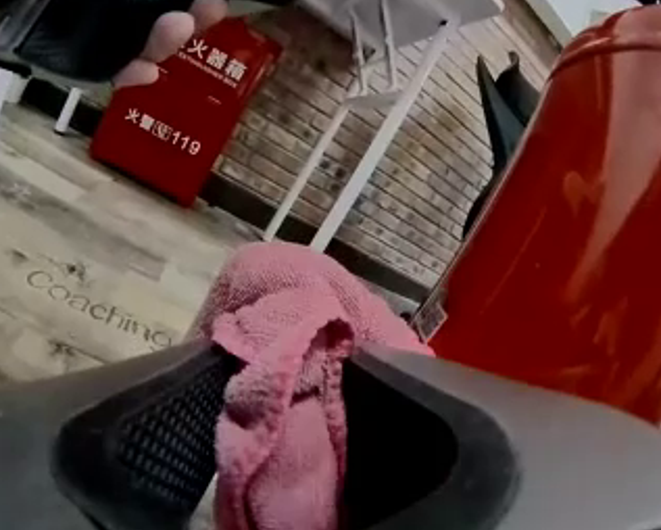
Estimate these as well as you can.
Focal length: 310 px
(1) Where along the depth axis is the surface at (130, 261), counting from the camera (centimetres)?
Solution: 46.7 centimetres
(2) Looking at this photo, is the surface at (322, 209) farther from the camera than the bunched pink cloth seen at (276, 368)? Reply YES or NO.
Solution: YES
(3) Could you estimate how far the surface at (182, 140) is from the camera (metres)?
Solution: 0.716 metres
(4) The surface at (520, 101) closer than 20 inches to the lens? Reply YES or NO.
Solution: NO
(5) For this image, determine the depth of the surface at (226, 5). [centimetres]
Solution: 10.0 centimetres
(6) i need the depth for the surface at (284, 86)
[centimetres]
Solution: 89.0 centimetres
